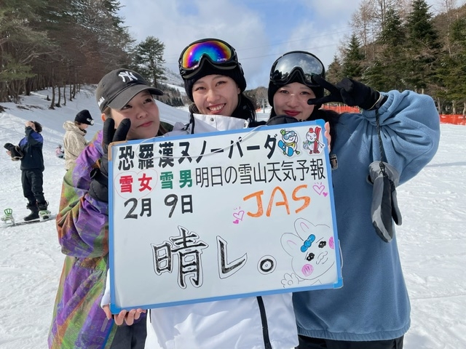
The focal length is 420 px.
Query: What does the gray glove at [384, 199] measure lengthwise? Measure in cm.
Result: 22.6 centimetres
Query: I'm about to grab the white whiteboard sign. How wide is it? Measure in cm.
Result: 60.7 centimetres
Query: Could you check which is nearer to the camera, the black ny baseball cap at [121, 89] or the black glove at [103, 170]?
Result: the black glove
Query: How long is the black glove at [103, 170], as best you can tell? Measure in cm.
Result: 23.8 centimetres
Query: How far does the white whiteboard sign at [220, 216] sit from the black glove at [103, 170]? Measure in cm.
Result: 35.3 centimetres
